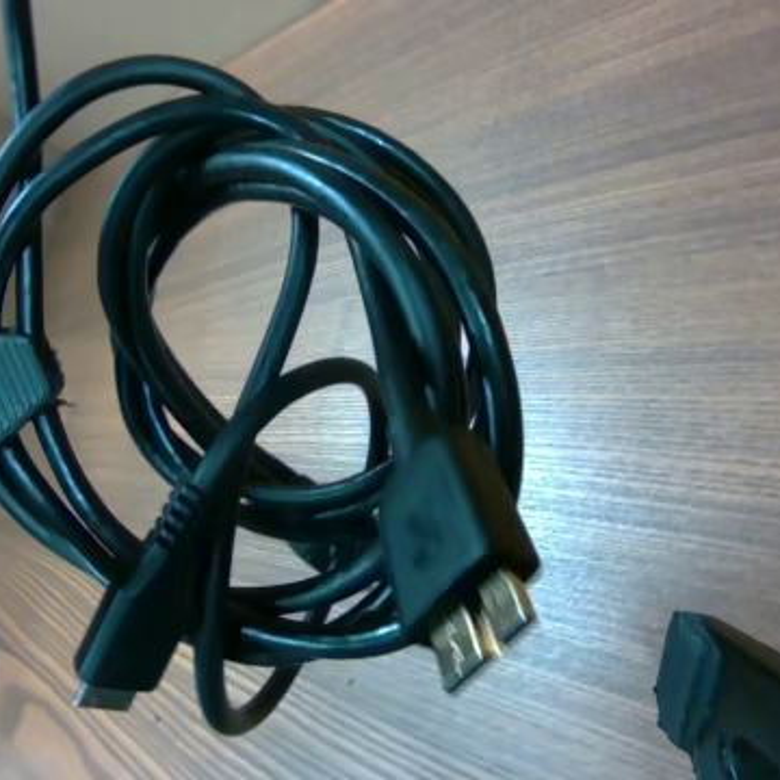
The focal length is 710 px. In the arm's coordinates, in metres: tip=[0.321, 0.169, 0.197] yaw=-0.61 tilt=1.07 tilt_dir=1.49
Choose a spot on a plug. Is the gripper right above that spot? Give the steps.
Plug: pixel (458, 542)
Going straight down, the gripper lands at: (760, 687)
Gap right in the image ≈ 0.022 m (measured parallel to the ground, though from here the point appears left of the landing spot)
Gap up in the image ≈ 0.010 m
Image right, in the arm's axes = (cos(yaw), sin(yaw)) = (cos(-0.61), sin(-0.61)) = (0.820, -0.573)
Image up, in the arm's axes = (-sin(yaw), cos(yaw)) = (0.573, 0.820)
Move = gap right · image right + gap up · image up = 0.022 · (0.820, -0.573) + 0.010 · (0.573, 0.820) = (0.024, -0.004) m
Goal = tip + move = (0.321, 0.169) + (0.024, -0.004) = (0.345, 0.165) m
Length of the move = √(0.024² + (-0.004)²) = 0.024 m
Lined up (within 0.02 m)? 0.024 ≥ 0.02, so no
